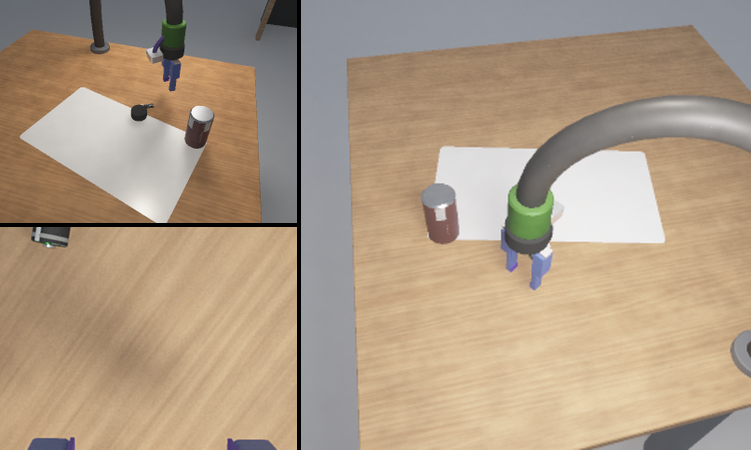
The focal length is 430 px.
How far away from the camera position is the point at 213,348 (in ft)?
0.59

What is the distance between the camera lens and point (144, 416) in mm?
183

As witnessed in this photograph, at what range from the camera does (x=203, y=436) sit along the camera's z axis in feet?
0.61

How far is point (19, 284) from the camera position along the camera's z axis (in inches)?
6.75

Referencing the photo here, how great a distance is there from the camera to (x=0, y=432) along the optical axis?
18.1 centimetres

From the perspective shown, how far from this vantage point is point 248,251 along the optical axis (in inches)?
6.86

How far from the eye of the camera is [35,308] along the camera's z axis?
0.569 feet

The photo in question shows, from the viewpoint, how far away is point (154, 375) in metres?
0.18
